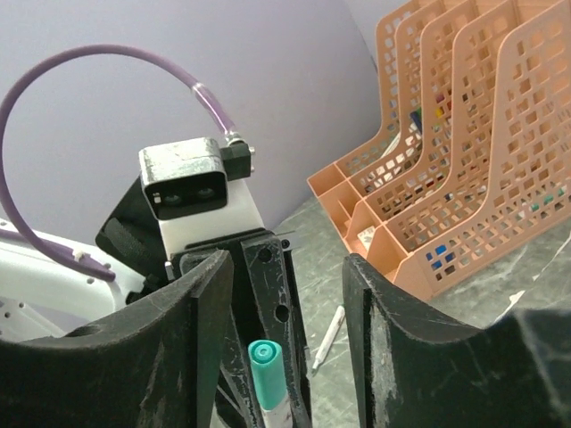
Query: State whether the white pen at (323, 348) appears left or right of the gripper.
(A) left
(B) right
Result: B
Query: How far are the pincers' tips from the teal cap?
(A) 0.02 m
(B) 0.03 m
Result: B
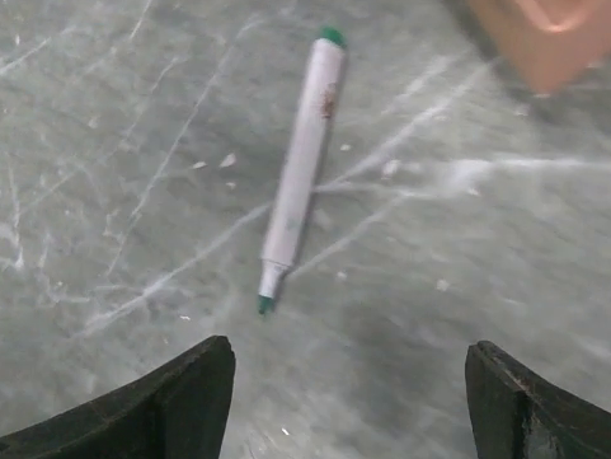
Query: State whether the white pen at (328, 48) appears left or right of the gripper.
(A) left
(B) right
Result: A
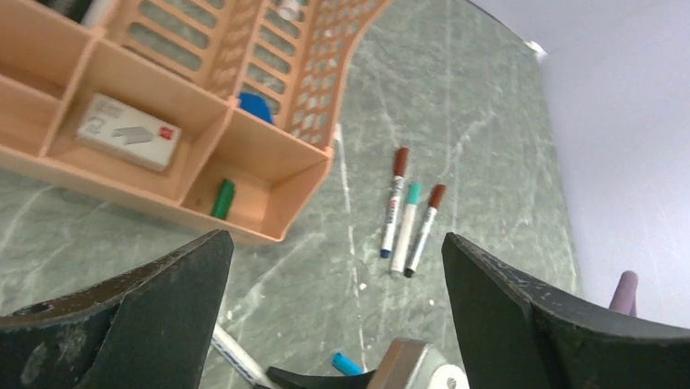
Query: State whether the white pen at (414, 194) appears left or right of the gripper.
(A) right
(B) left
Result: A
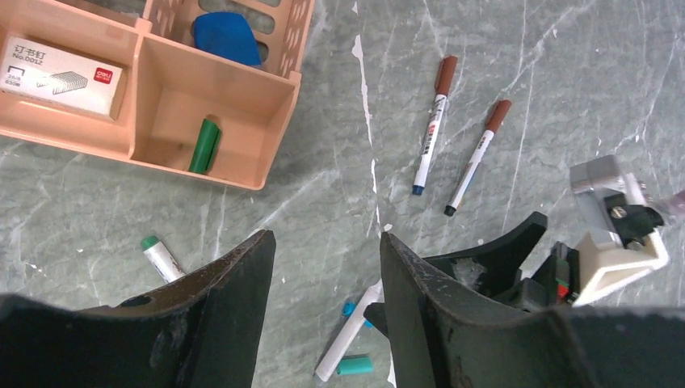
Query: State whether the teal cap at (150, 240) appears left or right of the gripper.
(A) left
(B) right
Result: A
